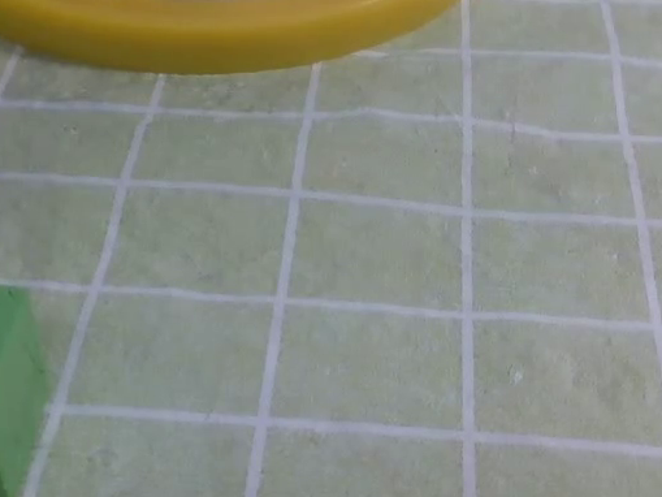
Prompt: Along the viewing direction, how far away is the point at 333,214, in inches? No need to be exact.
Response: ~13in

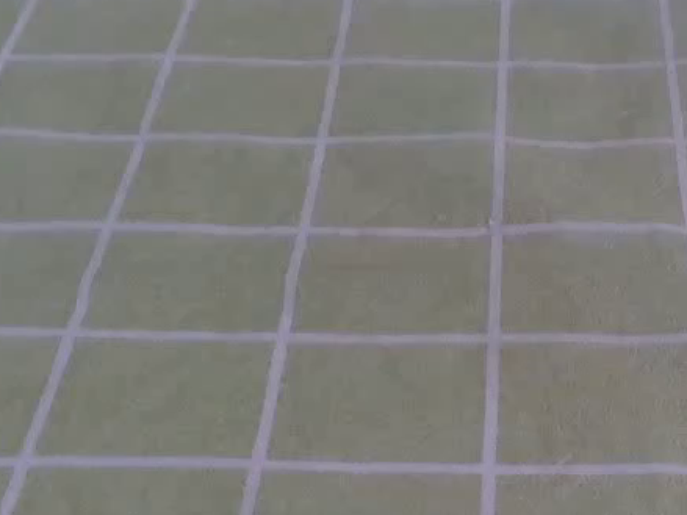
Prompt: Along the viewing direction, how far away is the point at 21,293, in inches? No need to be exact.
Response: ~14in

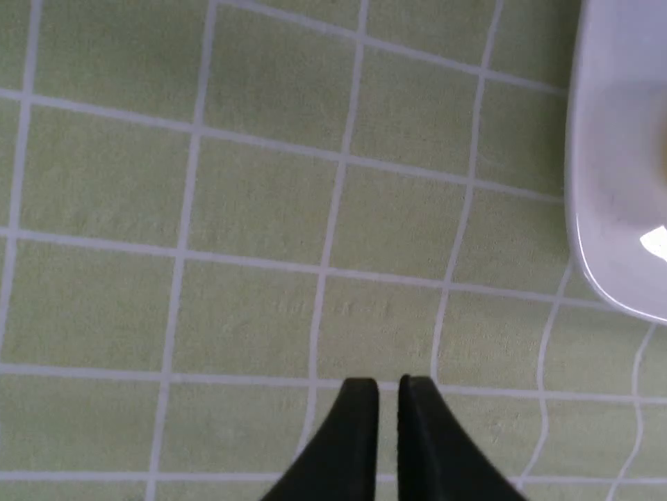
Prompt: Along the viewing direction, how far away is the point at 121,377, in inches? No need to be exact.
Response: ~8in

